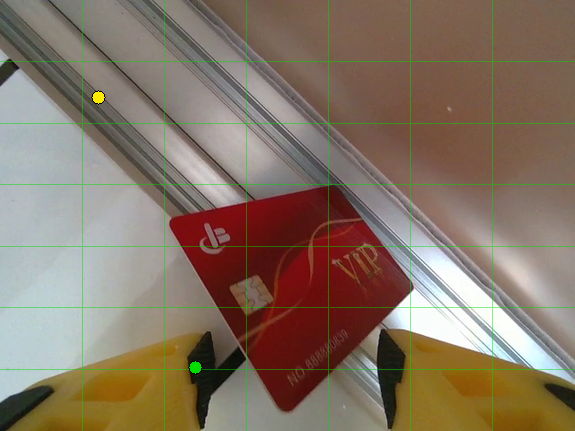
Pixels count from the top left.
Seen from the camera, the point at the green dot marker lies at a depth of 0.079 m.
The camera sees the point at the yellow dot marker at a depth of 0.100 m.
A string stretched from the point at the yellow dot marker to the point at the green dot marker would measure 0.078 m.
